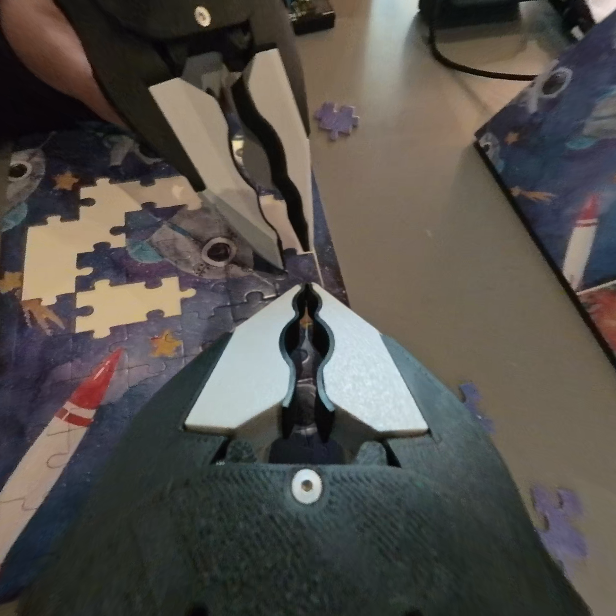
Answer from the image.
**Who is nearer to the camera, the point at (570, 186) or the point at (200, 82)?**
The point at (200, 82).

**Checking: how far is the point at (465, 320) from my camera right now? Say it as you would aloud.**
Seventeen centimetres.

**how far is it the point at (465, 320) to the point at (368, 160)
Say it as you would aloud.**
Fourteen centimetres.

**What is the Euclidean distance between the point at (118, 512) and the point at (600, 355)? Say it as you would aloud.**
Twenty-six centimetres.

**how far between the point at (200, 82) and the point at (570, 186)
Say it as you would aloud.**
Twenty-four centimetres.

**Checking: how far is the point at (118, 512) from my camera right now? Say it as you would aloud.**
Five centimetres.

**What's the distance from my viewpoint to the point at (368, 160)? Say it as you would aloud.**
Twenty-one centimetres.

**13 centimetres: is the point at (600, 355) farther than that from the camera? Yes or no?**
Yes.

